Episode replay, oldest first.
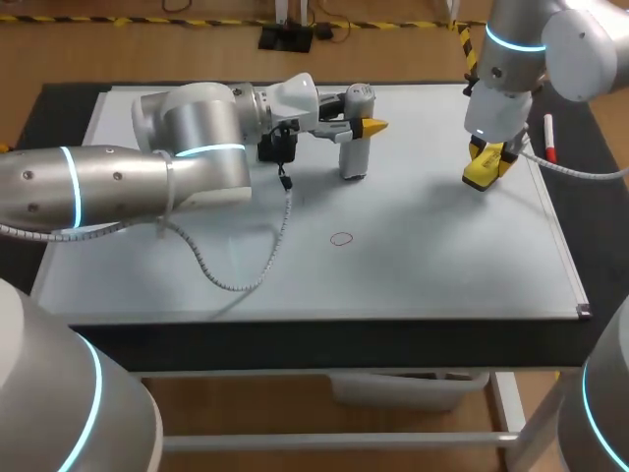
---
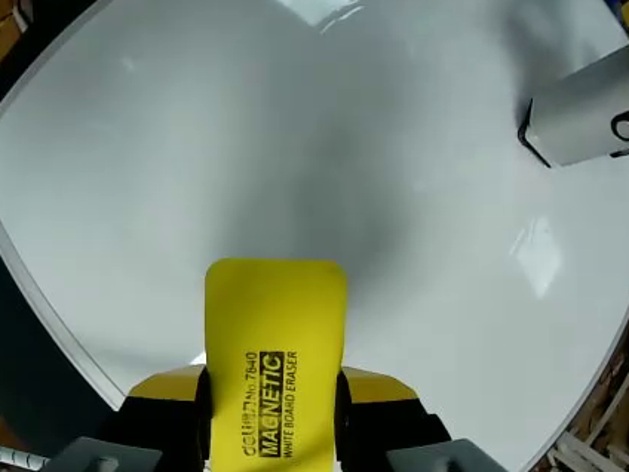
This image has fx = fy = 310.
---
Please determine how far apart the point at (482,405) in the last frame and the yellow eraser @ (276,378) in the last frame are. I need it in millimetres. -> roughly 191 millimetres
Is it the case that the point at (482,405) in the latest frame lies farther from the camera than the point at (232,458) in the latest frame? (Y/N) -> Y
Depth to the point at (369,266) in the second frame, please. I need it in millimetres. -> roughly 175 millimetres
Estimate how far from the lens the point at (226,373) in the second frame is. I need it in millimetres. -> roughly 88 millimetres
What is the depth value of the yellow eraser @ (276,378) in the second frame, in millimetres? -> roughly 89 millimetres
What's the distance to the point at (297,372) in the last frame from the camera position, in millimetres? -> roughly 90 millimetres
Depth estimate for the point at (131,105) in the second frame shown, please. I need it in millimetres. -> roughly 157 millimetres
